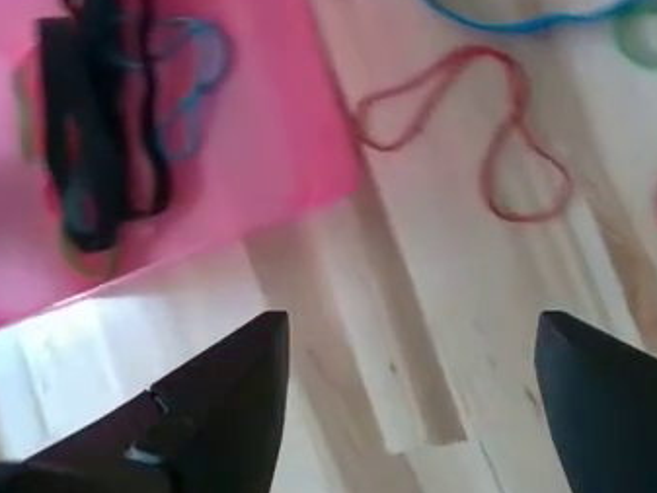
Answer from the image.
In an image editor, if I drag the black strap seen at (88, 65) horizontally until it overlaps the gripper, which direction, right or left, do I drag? right
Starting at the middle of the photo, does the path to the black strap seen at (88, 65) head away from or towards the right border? away from
